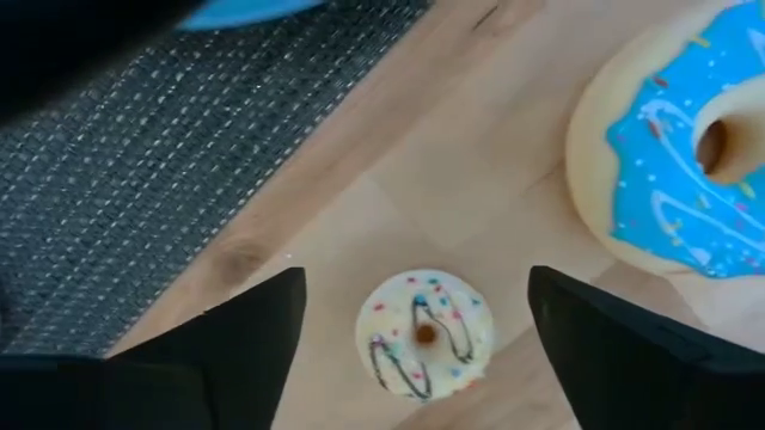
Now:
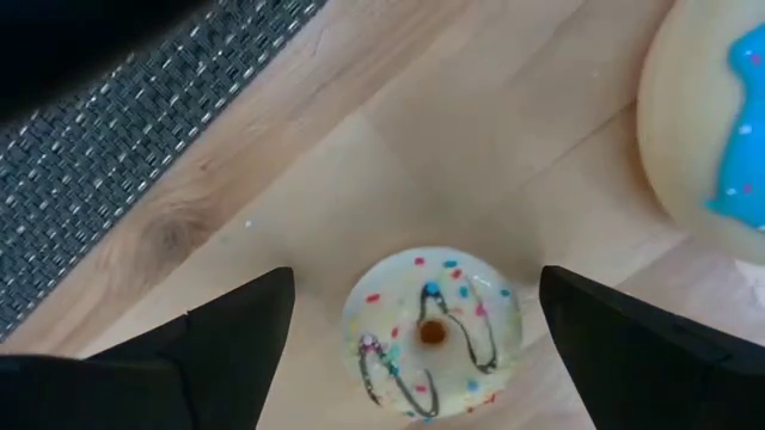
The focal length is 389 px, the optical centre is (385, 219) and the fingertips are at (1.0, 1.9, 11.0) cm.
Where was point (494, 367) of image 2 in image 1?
[471, 358]
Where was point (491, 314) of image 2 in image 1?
[465, 318]
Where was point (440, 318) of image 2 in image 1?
[430, 323]
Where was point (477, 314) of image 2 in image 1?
[454, 318]
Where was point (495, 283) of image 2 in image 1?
[467, 295]
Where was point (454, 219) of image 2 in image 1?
[437, 249]
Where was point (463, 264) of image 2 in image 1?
[443, 281]
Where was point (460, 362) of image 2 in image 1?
[446, 355]
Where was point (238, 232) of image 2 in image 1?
[282, 262]
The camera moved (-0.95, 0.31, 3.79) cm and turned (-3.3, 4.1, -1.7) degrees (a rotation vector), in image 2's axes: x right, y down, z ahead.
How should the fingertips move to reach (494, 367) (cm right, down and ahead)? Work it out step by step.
Same point in image 1: (471, 358)
Lens distortion: small
Without the rotation = (471, 358) rotated by (3.3, -4.1, 1.7) degrees = (437, 334)
Disparity in x = 437 - 494 = -57 px
Pixels from centre = 437 - 385 = 52 px
Depth = (focal length * move right - pixels from centre * move ahead) / disparity = (389 * (-0.95) - 52 * 3.79) / (-57) = (-369.55 - 197.08) / (-57) = -566.63 / (-57) = 9.9 cm
Right of the camera = (x - centre x) * depth / focal length = (494 - 385) * 9.9 / 389 = 2.8 cm
Down from the camera = (y - centre y) * depth / focal length = (367 - 219) * 9.9 / 389 = 3.8 cm
Offset = (right, down, depth) - fingertips = (2.8, 3.8, 9.9) - (1.0, 1.9, 11.0) = (1.8, 1.9, -1.1) cm
Between the fingers? maybe
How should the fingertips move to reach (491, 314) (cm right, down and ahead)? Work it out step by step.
Same point in image 1: (465, 318)
Lens distortion: small
Without the rotation = (465, 318) rotated by (3.3, -4.1, 1.7) degrees = (433, 295)
Disparity in x = 433 - 491 = -58 px
Pixels from centre = 433 - 385 = 48 px
Depth = (focal length * move right - pixels from centre * move ahead) / disparity = (389 * (-0.95) - 48 * 3.79) / (-58) = (-369.55 - 181.92) / (-58) = -551.47 / (-58) = 9.5 cm
Right of the camera = (x - centre x) * depth / focal length = (491 - 385) * 9.5 / 389 = 2.6 cm
Down from the camera = (y - centre y) * depth / focal length = (314 - 219) * 9.5 / 389 = 2.3 cm
Offset = (right, down, depth) - fingertips = (2.6, 2.3, 9.5) - (1.0, 1.9, 11.0) = (1.6, 0.4, -1.5) cm
Between the fingers? yes
